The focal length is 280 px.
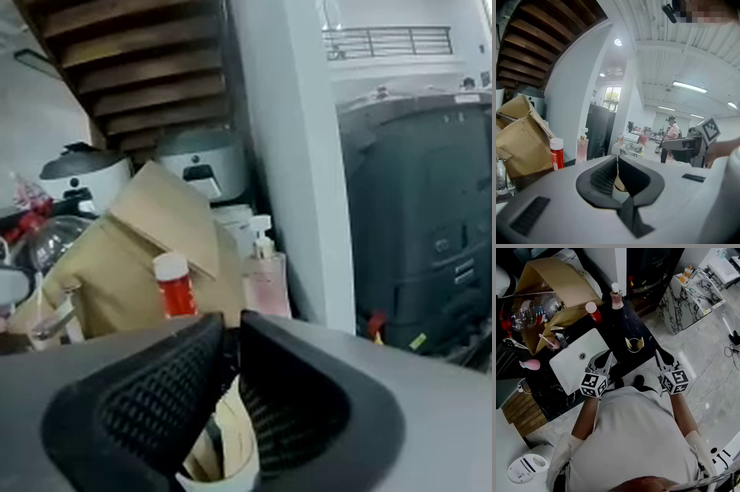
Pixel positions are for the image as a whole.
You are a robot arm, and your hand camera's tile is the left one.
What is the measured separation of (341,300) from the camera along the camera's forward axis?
0.895 metres

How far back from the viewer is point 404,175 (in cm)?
83.3

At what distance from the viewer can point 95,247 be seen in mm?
560

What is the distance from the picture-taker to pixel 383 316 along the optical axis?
1.018 meters

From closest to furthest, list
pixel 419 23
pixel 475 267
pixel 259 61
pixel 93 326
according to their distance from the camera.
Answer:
1. pixel 93 326
2. pixel 475 267
3. pixel 259 61
4. pixel 419 23

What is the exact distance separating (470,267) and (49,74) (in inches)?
151.10

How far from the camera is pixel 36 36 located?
1198mm

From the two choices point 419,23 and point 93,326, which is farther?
point 419,23

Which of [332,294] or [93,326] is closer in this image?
[93,326]

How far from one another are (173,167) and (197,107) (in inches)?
38.48

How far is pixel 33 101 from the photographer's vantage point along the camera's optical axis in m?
2.383

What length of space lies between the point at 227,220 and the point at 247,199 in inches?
14.68

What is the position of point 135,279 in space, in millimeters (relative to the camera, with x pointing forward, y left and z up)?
(597, 233, -77)

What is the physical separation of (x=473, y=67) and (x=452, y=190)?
6.688 meters

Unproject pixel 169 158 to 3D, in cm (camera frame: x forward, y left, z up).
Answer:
(147.9, 42.6, 47.2)

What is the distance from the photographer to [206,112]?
7.122ft

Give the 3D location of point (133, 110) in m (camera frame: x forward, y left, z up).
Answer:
(2.089, 0.958, 1.098)

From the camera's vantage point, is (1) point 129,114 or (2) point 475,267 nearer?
(2) point 475,267

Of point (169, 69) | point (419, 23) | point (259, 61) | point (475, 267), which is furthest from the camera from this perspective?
point (419, 23)

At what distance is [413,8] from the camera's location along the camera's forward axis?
3.868 meters

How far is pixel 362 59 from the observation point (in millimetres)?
4467

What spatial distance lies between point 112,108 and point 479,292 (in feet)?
8.450

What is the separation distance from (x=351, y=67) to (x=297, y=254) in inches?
198.37
